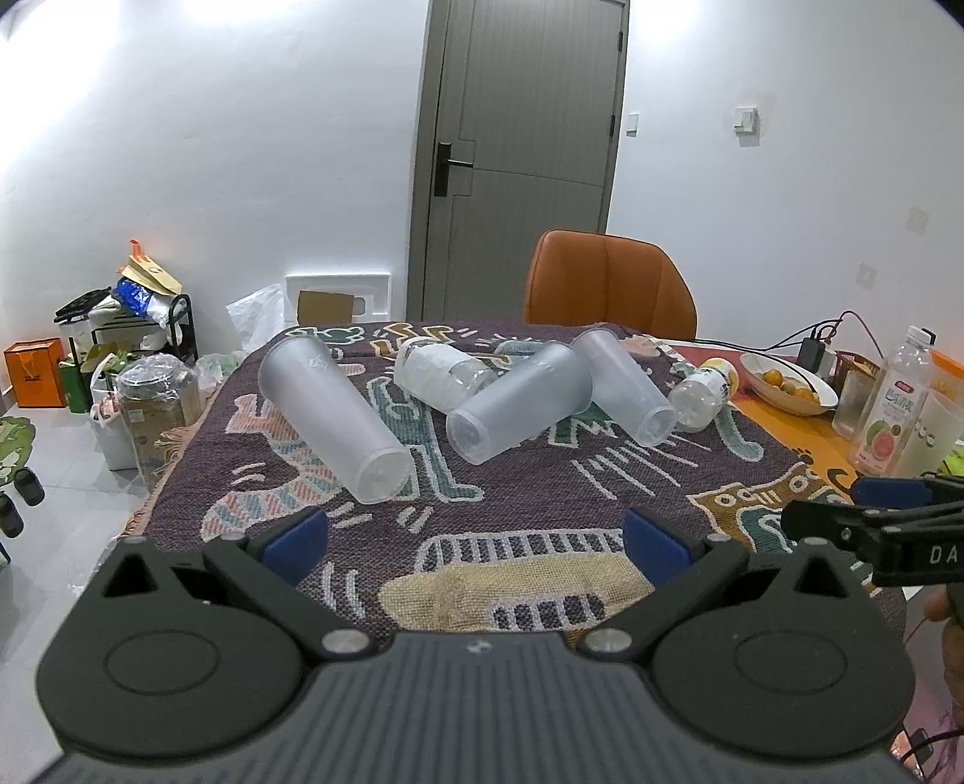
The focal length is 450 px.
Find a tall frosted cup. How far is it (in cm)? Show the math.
Location: (299, 377)
Opposite edges: (307, 444), (361, 396)
Size in pixels = sqrt((361 - 307)^2 + (444 - 396)^2) = 72 px
Real size: about 6.3 cm
Distance = focal length * real size / size in pixels = 450 * 6.3 / 72 = 39.4 cm
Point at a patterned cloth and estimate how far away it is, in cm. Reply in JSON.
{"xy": [513, 543], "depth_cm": 32.7}
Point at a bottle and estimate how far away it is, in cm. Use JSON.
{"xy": [701, 395], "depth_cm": 47.5}
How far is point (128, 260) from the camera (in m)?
1.449
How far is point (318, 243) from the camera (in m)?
1.673
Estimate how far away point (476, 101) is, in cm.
151.5
